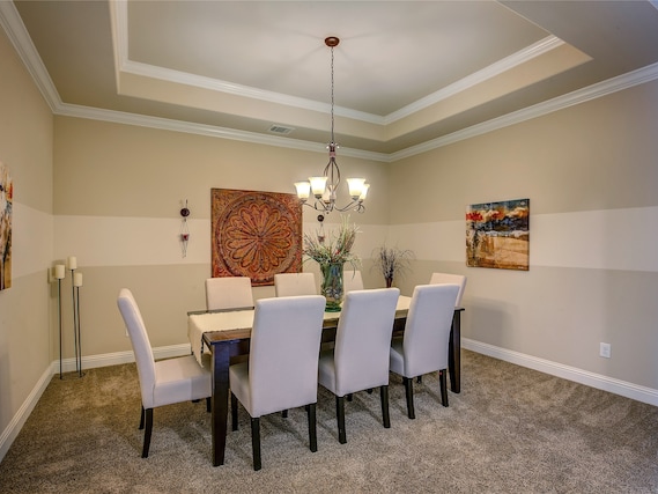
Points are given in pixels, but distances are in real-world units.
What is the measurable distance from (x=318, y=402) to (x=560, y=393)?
2061mm

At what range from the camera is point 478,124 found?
4.19 m

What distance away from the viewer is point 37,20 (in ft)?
7.24

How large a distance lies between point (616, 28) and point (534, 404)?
8.98 ft

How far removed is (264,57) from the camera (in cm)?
320

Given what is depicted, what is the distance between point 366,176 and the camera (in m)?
5.39

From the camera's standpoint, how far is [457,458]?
2226 millimetres

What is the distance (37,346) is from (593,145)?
5.11 metres

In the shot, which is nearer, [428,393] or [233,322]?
[233,322]

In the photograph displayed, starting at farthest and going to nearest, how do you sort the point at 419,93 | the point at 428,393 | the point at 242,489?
the point at 419,93 → the point at 428,393 → the point at 242,489

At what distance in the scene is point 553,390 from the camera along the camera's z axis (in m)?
3.24

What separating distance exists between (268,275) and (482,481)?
3.14m

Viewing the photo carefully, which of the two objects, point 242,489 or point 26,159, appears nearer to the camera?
point 242,489

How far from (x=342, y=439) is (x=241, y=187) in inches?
121

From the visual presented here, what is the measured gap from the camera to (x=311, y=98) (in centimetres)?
413

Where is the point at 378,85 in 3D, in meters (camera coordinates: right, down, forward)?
(0.51, -1.67, 3.78)

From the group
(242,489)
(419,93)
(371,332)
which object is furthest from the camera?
(419,93)

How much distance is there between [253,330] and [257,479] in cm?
82

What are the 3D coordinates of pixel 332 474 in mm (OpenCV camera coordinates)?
(16, 1281, 2053)

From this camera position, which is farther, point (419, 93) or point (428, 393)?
point (419, 93)

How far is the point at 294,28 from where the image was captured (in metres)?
2.78

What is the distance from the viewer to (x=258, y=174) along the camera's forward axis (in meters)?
4.53

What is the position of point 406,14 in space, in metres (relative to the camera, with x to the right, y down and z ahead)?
(0.55, -1.67, 2.64)
